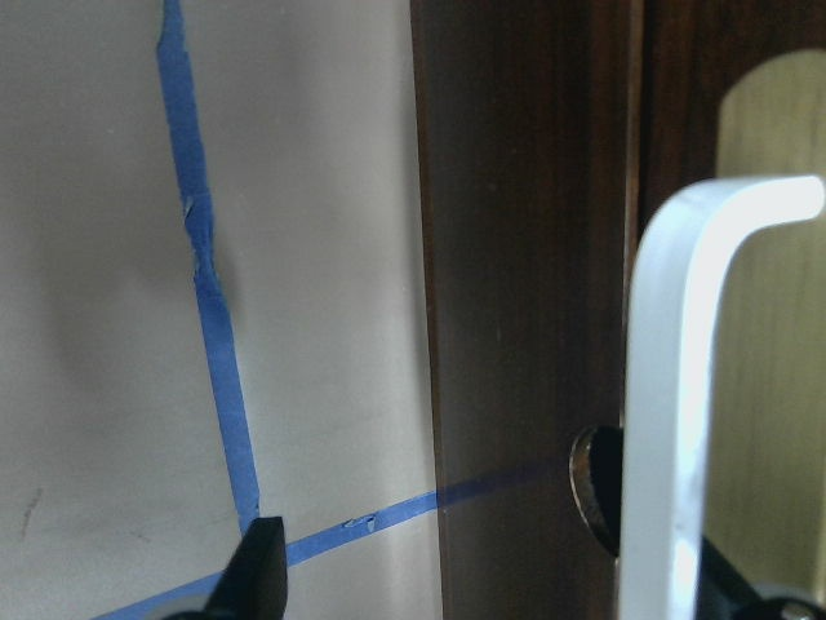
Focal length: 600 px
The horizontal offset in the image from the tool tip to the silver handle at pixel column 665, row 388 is 0.030 meters right.
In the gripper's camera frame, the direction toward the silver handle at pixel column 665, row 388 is up.
